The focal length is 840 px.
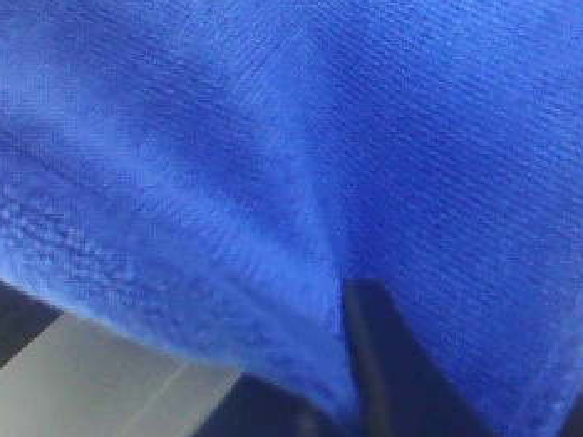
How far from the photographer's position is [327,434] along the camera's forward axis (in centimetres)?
9.0

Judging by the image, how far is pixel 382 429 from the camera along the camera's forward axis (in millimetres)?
83

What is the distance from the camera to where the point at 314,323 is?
0.104m

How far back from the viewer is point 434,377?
0.092 meters

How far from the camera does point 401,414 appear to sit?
8.5 centimetres

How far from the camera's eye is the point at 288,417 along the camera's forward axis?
8.5 cm

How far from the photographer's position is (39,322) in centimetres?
31.9

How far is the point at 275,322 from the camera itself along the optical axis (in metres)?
0.101
